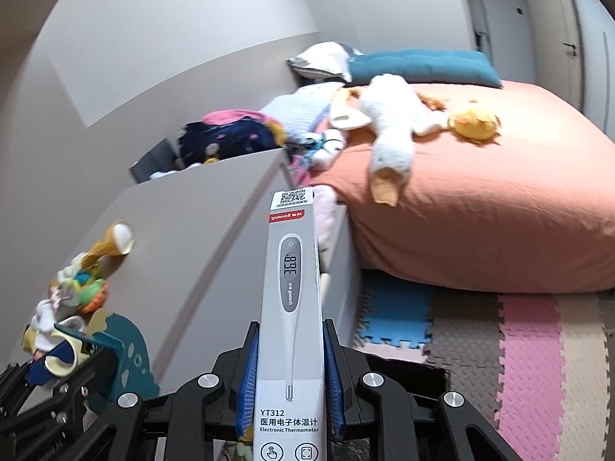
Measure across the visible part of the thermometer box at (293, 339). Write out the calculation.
True size ≈ 2.5 cm
Endpoints: (259, 339), (322, 339)
Size in the image = 322 − 259 = 63 px
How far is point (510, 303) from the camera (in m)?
0.769
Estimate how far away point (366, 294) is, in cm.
104.0
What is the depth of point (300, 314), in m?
0.110
